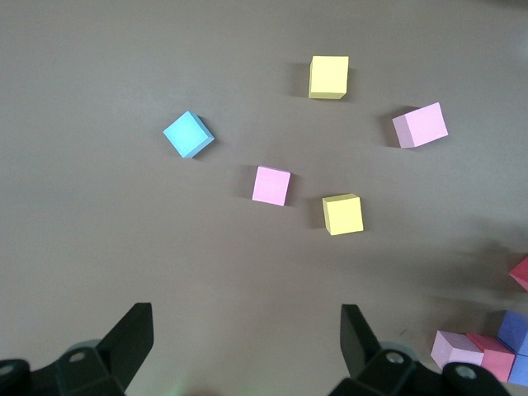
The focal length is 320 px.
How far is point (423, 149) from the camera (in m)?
0.62
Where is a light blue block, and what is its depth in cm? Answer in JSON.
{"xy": [187, 134], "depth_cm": 57.4}
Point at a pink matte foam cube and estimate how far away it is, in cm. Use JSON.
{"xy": [422, 125], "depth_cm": 55.1}
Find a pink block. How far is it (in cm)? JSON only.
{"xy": [497, 360], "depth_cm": 61.8}
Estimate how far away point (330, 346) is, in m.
0.69
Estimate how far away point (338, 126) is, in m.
0.62
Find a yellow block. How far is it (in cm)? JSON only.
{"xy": [343, 219], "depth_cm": 58.5}
